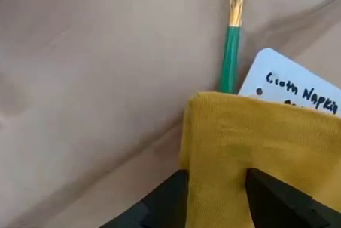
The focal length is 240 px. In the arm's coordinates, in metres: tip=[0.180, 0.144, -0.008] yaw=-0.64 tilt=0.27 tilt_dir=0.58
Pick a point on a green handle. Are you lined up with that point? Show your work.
Green handle: pixel (231, 46)
Where the gripper would land: (214, 180)
Offset right in the image ≈ 0.007 m
Offset up in the image ≈ 0.058 m
Image right, in the arm's axes = (cos(yaw), sin(yaw)) = (cos(-0.64), sin(-0.64)) = (0.802, -0.597)
Image up, in the arm's axes = (-sin(yaw), cos(yaw)) = (0.597, 0.802)
Move = offset right * image right + offset up * image up = 0.007 * (0.802, -0.597) + 0.058 * (0.597, 0.802) = (0.040, 0.042) m
Goal = tip + move = (0.180, 0.144) + (0.040, 0.042) = (0.220, 0.186) m
Distance to move = sqrt(0.040^2 + 0.042^2) = 0.058 m
Lined up (within 0.02 m)? 0.058 >= 0.02, so no
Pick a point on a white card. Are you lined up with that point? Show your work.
White card: pixel (296, 85)
Where the gripper would land: (214, 180)
Offset right in the image ≈ 0.034 m
Offset up in the image ≈ 0.041 m
Image right, in the arm's axes = (cos(yaw), sin(yaw)) = (cos(-0.64), sin(-0.64)) = (0.802, -0.597)
Image up, in the arm's axes = (-sin(yaw), cos(yaw)) = (0.597, 0.802)
Move = offset right * image right + offset up * image up = 0.034 * (0.802, -0.597) + 0.041 * (0.597, 0.802) = (0.052, 0.013) m
Goal = tip + move = (0.180, 0.144) + (0.052, 0.013) = (0.232, 0.157) m
Distance to move = sqrt(0.052^2 + 0.013^2) = 0.054 m
Lined up (within 0.02 m)? 0.054 >= 0.02, so no
